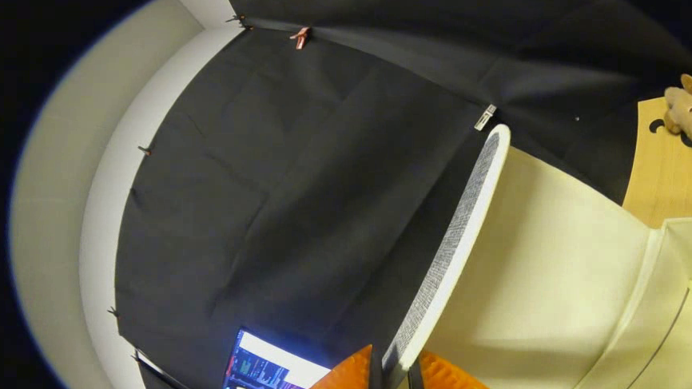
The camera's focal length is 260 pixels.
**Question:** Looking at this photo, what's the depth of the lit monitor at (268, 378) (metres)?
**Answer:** 0.609 metres.

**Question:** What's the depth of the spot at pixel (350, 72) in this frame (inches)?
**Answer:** 33.6 inches.

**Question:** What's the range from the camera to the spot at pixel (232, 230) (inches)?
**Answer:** 31.7 inches.

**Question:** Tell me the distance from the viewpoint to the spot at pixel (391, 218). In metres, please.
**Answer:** 0.719 metres.

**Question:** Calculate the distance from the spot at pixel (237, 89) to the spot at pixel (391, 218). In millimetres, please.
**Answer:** 861 millimetres.

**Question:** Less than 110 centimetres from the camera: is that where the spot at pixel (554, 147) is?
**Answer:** Yes.

